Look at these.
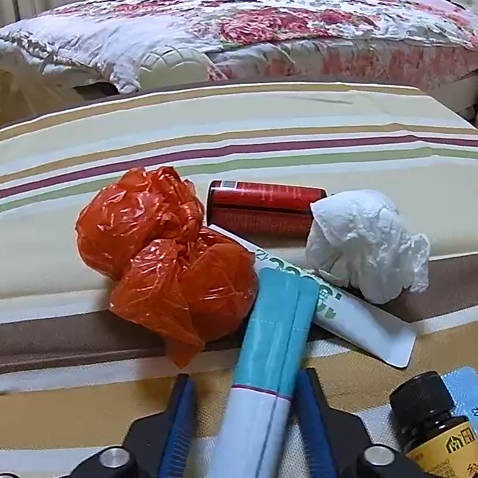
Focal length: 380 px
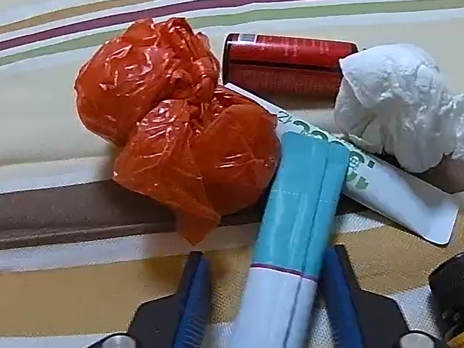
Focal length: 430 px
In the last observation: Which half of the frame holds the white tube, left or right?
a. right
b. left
a. right
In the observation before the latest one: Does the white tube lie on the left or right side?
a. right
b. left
a. right
